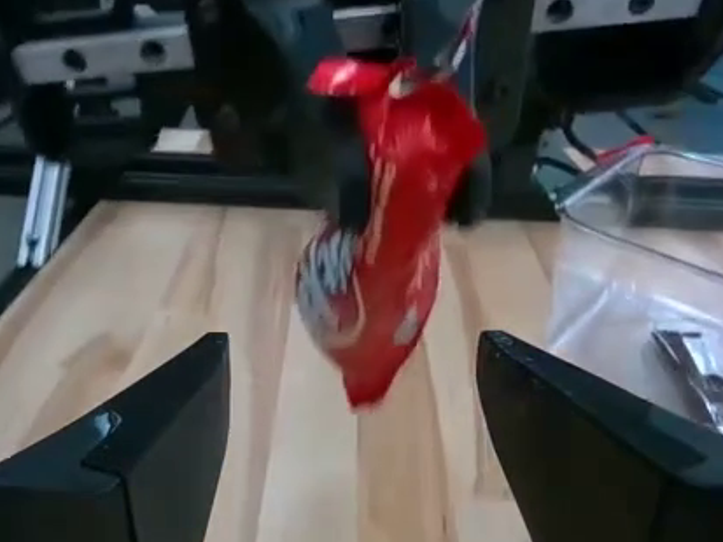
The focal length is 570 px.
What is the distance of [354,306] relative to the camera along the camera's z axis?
0.285ft

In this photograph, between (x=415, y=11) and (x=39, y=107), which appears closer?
(x=415, y=11)

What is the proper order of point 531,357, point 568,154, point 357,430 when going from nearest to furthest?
point 531,357 < point 357,430 < point 568,154

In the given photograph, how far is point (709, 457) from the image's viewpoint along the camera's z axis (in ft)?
0.222

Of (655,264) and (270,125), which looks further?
(655,264)

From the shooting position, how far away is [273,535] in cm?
24.4

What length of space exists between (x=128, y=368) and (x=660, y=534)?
0.308m

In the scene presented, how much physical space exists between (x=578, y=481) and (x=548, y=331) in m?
0.312

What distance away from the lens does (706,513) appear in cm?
5.9

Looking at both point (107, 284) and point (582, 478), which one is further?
point (107, 284)

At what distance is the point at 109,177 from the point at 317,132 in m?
0.465

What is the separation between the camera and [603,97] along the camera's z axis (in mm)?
158

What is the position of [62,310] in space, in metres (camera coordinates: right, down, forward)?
(-0.197, 0.026, 0.361)

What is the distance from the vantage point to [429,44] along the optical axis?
99mm

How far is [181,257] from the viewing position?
425 millimetres

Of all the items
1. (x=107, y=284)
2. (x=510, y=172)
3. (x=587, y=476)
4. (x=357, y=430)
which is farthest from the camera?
(x=510, y=172)

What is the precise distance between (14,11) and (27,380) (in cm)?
24.2

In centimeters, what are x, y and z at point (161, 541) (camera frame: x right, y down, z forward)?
(-2.3, 3.1, 6.4)

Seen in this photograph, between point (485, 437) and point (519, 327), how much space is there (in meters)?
0.102

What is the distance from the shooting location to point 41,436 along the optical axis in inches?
10.86

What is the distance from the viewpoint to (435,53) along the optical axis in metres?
0.098

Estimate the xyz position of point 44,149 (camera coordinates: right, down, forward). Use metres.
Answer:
(-0.086, -0.033, 0.147)

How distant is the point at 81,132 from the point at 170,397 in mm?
109
